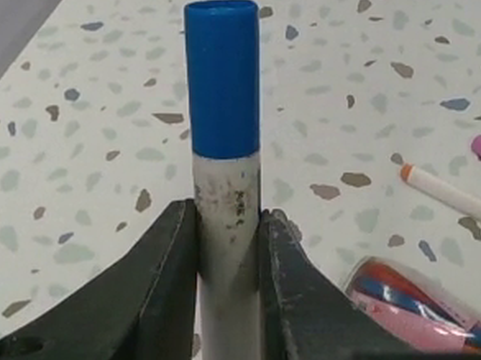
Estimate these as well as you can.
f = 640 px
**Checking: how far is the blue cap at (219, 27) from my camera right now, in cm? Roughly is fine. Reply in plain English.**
The estimated depth of the blue cap at (219, 27) from the camera is 13 centimeters.

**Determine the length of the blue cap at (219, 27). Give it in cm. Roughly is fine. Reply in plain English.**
The span of the blue cap at (219, 27) along its longest direction is 3 centimeters.

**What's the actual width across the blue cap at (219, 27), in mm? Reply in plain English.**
For the blue cap at (219, 27), the width is 14 millimeters.

